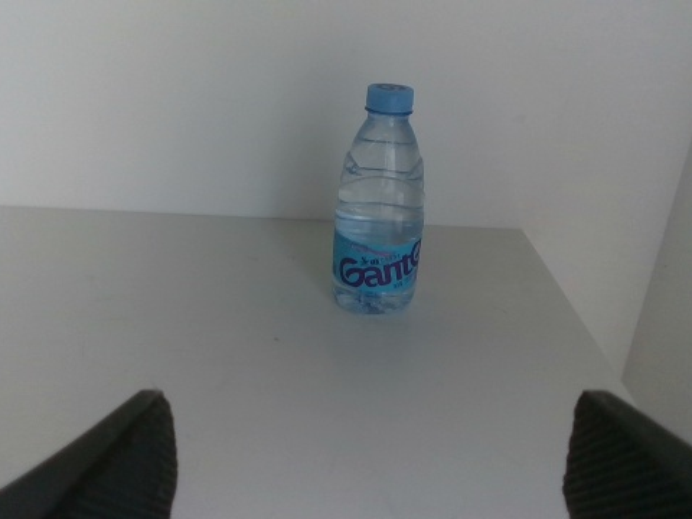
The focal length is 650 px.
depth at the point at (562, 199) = 67.7 centimetres
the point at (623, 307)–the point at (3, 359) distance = 62.7 centimetres
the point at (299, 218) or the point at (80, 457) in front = the point at (80, 457)
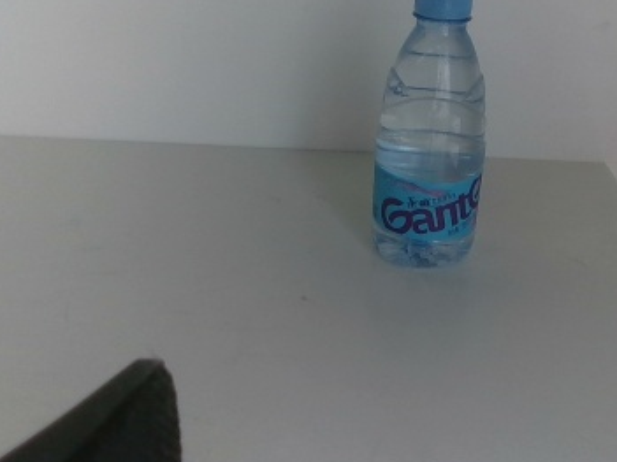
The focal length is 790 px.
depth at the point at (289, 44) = 62.0 centimetres
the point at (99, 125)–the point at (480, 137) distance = 32.7 centimetres
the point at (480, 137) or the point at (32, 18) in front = the point at (480, 137)
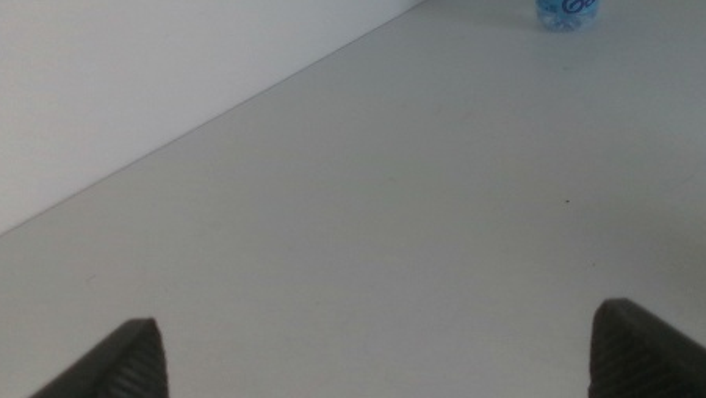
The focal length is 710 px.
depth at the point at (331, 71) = 77.1 centimetres
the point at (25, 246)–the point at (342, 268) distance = 30.5 centimetres
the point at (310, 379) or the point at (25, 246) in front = the point at (310, 379)
